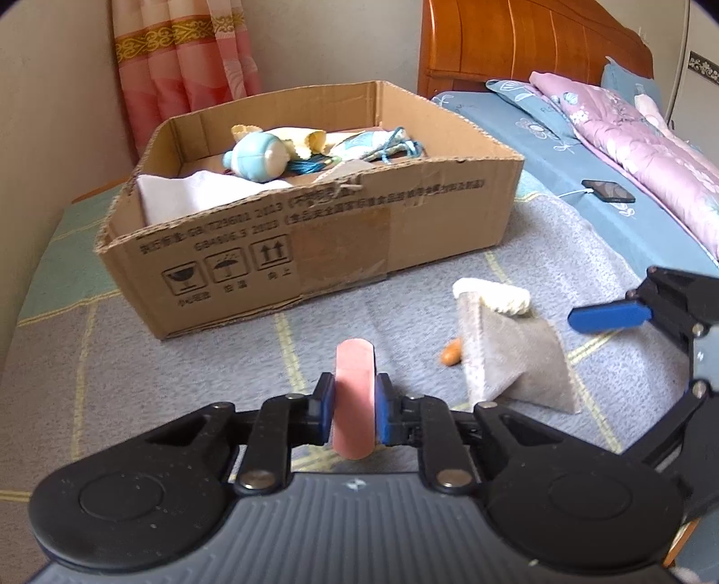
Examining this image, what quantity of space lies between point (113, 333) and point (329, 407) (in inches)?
6.81

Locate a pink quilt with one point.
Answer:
[637,134]

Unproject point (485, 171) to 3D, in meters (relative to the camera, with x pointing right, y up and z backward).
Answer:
(0.077, 0.077, -0.178)

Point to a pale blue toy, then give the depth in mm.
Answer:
(255,157), 245 mm

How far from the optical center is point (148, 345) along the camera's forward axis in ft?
0.60

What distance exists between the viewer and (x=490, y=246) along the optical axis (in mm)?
241

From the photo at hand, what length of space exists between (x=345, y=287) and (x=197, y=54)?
71.1cm

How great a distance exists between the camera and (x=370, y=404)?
151mm

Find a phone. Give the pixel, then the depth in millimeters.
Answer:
(606, 191), 556 millimeters

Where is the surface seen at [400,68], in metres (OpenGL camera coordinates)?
(0.172, 0.897, -1.052)

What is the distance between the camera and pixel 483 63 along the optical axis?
92.1 cm

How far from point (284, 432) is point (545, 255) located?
24.4 centimetres

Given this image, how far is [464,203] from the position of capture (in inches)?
7.51

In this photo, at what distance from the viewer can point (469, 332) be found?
0.16m

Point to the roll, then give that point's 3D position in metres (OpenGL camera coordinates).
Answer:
(494, 296), at (0.077, 0.003, -0.175)

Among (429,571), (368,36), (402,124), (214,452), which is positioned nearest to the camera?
(429,571)

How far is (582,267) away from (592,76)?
1.62 metres

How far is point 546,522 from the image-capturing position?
1.61 inches

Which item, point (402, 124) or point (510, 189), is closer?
point (510, 189)

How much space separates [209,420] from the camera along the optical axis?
8.5 centimetres

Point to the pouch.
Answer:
(512, 359)

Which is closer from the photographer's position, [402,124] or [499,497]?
[499,497]

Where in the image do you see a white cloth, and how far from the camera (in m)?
[188,197], 0.241 m
